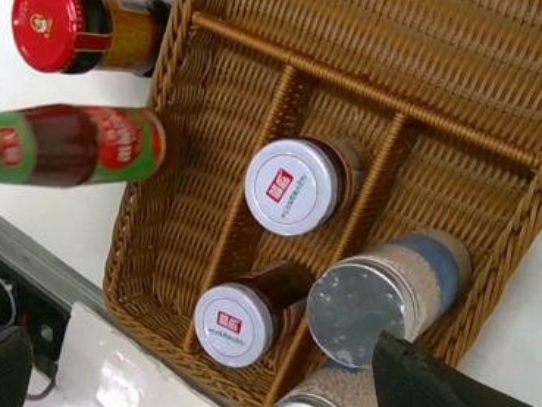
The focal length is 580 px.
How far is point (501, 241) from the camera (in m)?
0.348
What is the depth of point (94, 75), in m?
0.556
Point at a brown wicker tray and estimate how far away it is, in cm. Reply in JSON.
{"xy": [467, 46], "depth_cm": 37.8}
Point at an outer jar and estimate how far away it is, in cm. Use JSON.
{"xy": [301, 179], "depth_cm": 36.0}
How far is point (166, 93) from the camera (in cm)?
45.1
